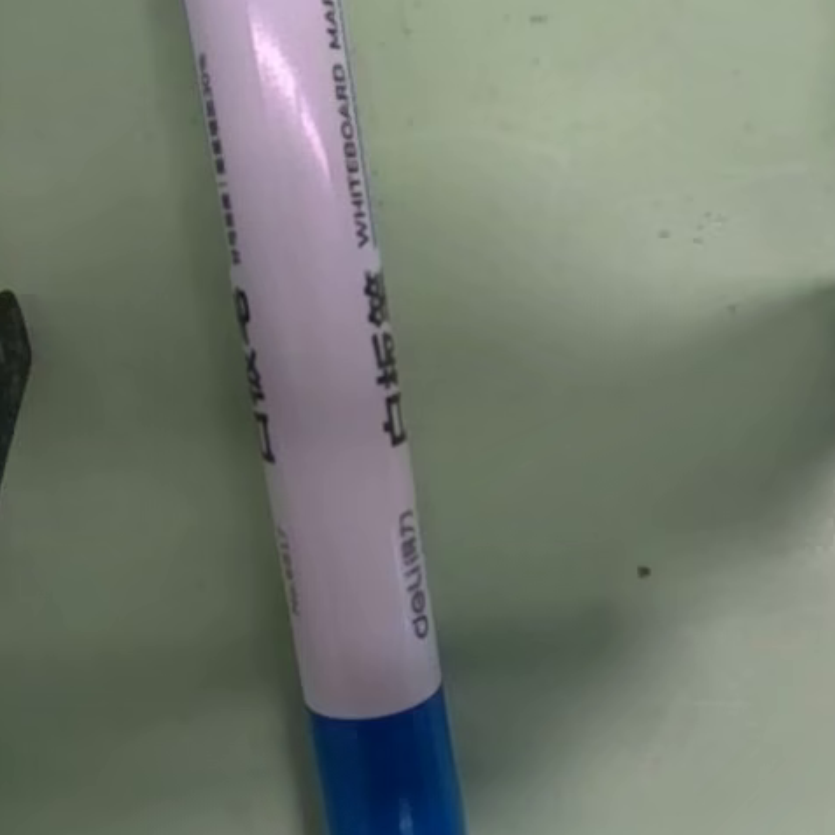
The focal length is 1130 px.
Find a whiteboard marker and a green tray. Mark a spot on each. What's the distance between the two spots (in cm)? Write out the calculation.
Whiteboard marker: pixel (287, 174), depth ~ 11.2 cm
Green tray: pixel (638, 785), depth ~ 13.8 cm
Difference in the image plane ~ 8.2 cm
Depth difference = 13.8 - 11.2 = 2.6 cm
Distance = sqrt(difference in the image plane**2 + depth difference**2) = sqrt(8.2**2 + 2.6**2) = 8.6 cm
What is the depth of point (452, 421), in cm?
13.2
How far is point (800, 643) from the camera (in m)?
0.136
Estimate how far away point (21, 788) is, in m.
0.138
